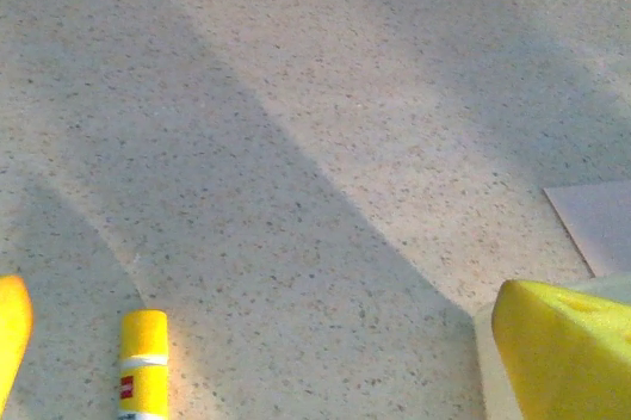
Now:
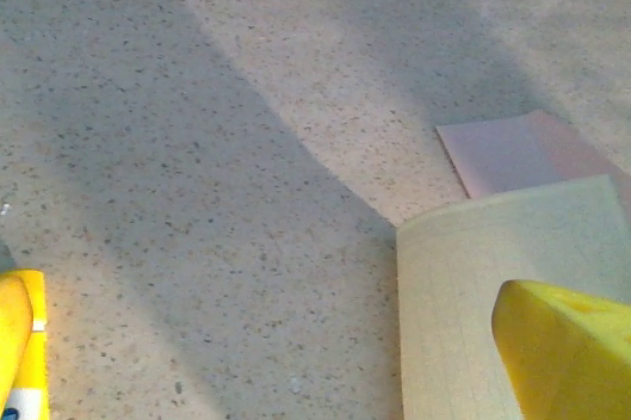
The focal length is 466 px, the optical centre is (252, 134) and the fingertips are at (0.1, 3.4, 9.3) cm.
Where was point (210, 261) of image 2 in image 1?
[311, 315]
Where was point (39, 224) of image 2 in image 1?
[164, 272]
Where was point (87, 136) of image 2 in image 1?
[203, 196]
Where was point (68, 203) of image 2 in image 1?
[187, 254]
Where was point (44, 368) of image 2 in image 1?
[167, 400]
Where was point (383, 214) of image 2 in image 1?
[487, 278]
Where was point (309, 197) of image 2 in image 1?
[408, 258]
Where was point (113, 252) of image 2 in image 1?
[224, 300]
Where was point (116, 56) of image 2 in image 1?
[228, 126]
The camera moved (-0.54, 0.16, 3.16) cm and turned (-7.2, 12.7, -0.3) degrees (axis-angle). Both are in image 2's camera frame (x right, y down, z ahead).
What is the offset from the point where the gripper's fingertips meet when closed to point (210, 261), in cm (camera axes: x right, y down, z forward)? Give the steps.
Same point in image 1: (311, 315)
Lens distortion: small
With the camera's turn undone = (311, 315) rotated by (7.2, -12.7, 0.3) degrees = (206, 250)
Shift in y = 250 − 261 = -11 px
Pixels from centre = 250 − 134 = 116 px
Depth = (focal length × move down − pixels from centre × move ahead) / shift = (466 × 0.16 − 116 × 3.16) / (-11) = (74.56 − 366.56) / (-11) = -292 / (-11) = 26.5 cm
Right of the camera = (x − centre x) × depth / focal length = (210 − 252) × 26.5 / 466 = -2.4 cm
Down from the camera = (y − centre y) × depth / focal length = (261 − 134) × 26.5 / 466 = 7.2 cm
Offset = (right, down, depth) − fingertips = (-2.4, 7.2, 26.5) − (0.1, 3.4, 9.3) = (-2.5, 3.8, 17.2) cm
Between the fingers? no
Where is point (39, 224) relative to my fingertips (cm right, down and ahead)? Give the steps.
Same point in image 1: (164, 272)
Lens distortion: small
With the camera's turn undone = (164, 272) rotated by (7.2, -12.7, 0.3) degrees = (54, 217)
Shift in x = 54 − 39 = 15 px
Pixels from centre = 54 − 252 = -198 px
Depth = (focal length × move right − pixels from centre × move ahead) / shift = (466 × (-0.54) − (-198) × 3.16) / 15 = (-251.64 − (-625.68)) / 15 = 374.04 / 15 = 24.9 cm
Right of the camera = (x − centre x) × depth / focal length = (39 − 252) × 24.9 / 466 = -11.4 cm
Down from the camera = (y − centre y) × depth / focal length = (224 − 134) × 24.9 / 466 = 4.8 cm
Offset = (right, down, depth) − fingertips = (-11.4, 4.8, 24.9) − (0.1, 3.4, 9.3) = (-11.5, 1.4, 15.6) cm
Between the fingers? no
